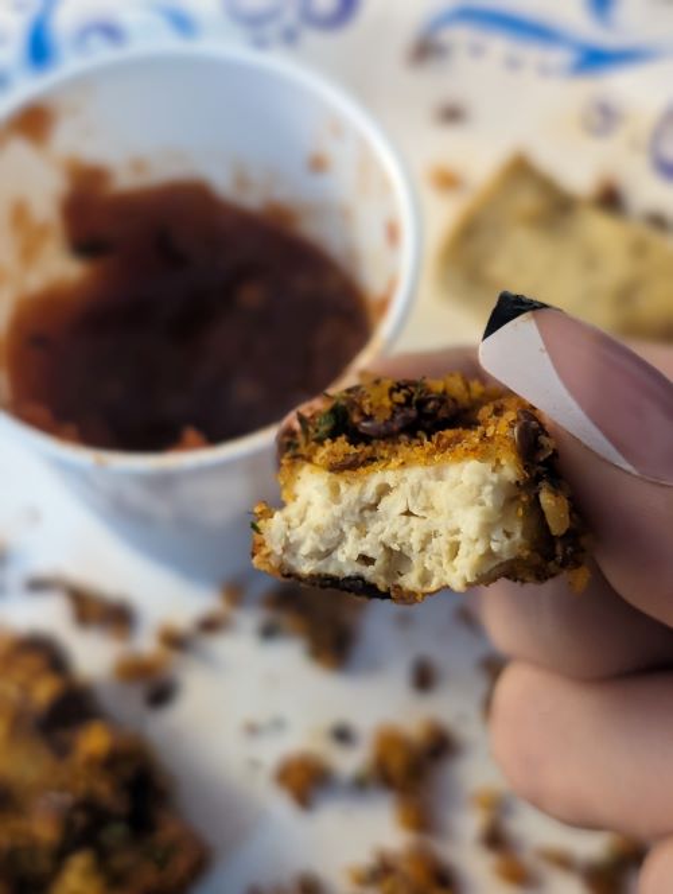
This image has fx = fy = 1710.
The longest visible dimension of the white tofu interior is twenty-eight millimetres.
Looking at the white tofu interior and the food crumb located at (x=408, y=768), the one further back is the food crumb.
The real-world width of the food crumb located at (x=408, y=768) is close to thirteen millimetres.
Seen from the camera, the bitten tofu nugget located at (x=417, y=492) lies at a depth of one hundred eighty-two millimetres.
